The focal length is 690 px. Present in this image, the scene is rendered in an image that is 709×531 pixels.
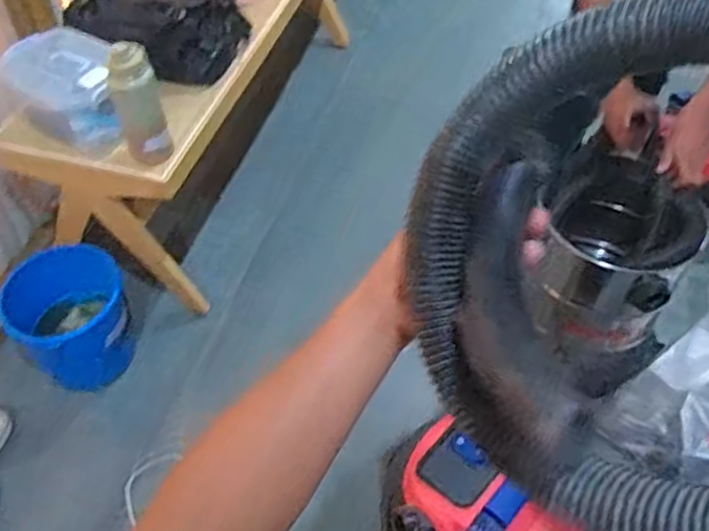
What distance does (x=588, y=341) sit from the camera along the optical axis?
4.818 feet

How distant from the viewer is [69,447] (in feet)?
5.08

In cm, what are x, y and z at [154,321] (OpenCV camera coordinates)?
(-49.2, 13.8, 169.8)

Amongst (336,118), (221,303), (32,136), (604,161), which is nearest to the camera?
(604,161)

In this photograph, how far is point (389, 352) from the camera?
47.8 centimetres

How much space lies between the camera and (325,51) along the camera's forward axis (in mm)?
2399

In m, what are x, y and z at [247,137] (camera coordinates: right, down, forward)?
(-0.334, -0.397, 2.140)

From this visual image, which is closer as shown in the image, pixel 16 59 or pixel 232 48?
pixel 16 59

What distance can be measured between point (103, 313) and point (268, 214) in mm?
587

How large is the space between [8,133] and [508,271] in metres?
1.40

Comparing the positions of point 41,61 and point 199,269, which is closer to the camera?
point 41,61

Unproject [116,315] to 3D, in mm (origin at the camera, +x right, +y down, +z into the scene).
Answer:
(-514, 107, 1483)

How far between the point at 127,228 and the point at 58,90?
33.8 cm

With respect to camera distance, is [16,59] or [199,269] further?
[199,269]

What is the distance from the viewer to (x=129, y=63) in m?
1.27

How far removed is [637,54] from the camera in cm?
34.3

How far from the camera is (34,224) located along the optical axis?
6.191 feet

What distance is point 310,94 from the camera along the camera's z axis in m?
2.29

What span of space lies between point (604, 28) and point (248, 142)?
1863mm

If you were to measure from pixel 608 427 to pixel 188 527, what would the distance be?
1260 millimetres

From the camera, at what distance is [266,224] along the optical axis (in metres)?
1.89

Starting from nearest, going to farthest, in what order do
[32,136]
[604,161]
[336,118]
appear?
[604,161]
[32,136]
[336,118]

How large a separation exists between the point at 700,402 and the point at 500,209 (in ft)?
3.80
